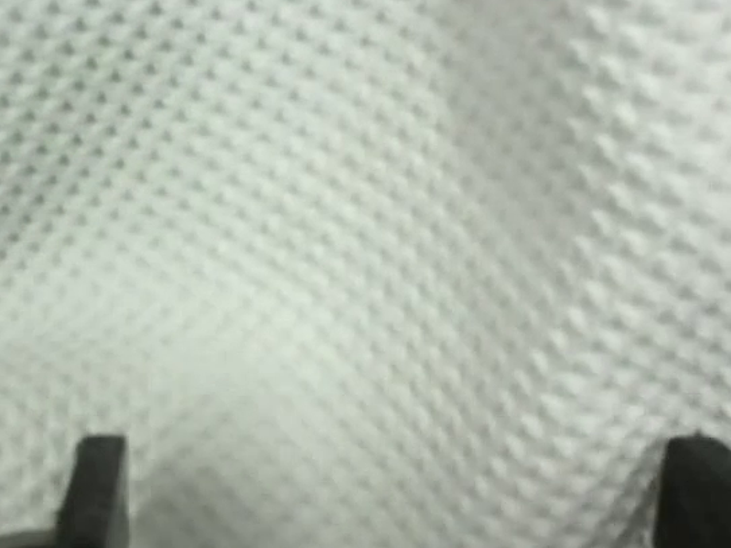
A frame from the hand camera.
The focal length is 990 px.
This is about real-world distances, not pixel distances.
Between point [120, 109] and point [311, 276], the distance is 45mm.
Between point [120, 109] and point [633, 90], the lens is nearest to point [633, 90].
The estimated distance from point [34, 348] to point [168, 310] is 27mm.
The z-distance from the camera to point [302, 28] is 168mm.
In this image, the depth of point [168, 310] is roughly 178mm.
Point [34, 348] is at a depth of 177mm.
